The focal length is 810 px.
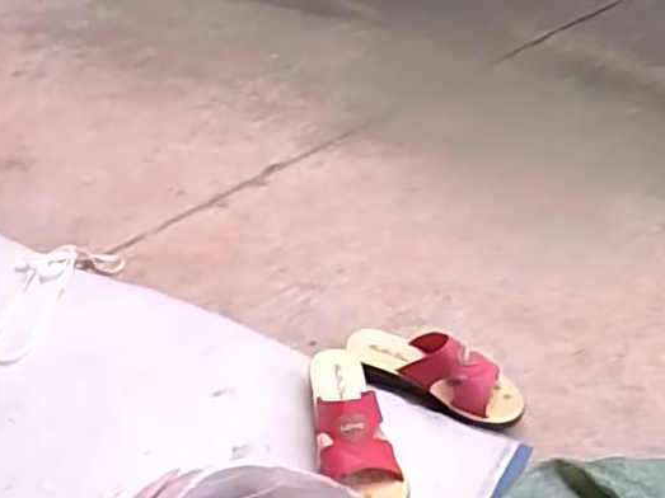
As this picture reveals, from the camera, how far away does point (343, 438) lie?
0.88m

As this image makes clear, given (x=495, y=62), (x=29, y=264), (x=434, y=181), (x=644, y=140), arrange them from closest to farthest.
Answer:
(x=29, y=264)
(x=434, y=181)
(x=644, y=140)
(x=495, y=62)

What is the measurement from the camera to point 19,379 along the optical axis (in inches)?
39.89

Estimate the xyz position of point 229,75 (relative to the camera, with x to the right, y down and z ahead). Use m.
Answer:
(-0.222, -0.374, 1.764)

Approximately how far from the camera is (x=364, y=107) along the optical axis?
1.61 m

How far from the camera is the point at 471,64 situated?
1.86 m

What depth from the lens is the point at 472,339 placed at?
1101 mm

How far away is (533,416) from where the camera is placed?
986 millimetres

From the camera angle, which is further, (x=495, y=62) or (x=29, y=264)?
(x=495, y=62)

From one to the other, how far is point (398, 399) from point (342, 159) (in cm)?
57.9

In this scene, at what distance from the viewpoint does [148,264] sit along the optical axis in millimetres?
1243

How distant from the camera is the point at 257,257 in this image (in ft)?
4.11

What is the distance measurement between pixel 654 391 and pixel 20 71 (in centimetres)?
139.0

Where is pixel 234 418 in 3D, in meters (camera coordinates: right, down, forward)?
(-0.117, 0.203, 0.980)

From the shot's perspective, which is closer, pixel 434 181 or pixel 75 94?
pixel 434 181

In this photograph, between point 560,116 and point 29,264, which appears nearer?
point 29,264

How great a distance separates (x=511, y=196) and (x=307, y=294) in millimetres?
419

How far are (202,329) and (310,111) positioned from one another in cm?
67.7

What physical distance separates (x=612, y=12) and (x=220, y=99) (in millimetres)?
1177

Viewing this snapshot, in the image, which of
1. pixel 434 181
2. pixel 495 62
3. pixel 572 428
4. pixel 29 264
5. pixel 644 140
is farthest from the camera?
pixel 495 62

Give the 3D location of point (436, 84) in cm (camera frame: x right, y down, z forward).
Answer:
(21.8, -34.4, 169.8)

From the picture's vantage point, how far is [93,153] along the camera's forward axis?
1.48 meters

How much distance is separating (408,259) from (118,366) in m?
0.45
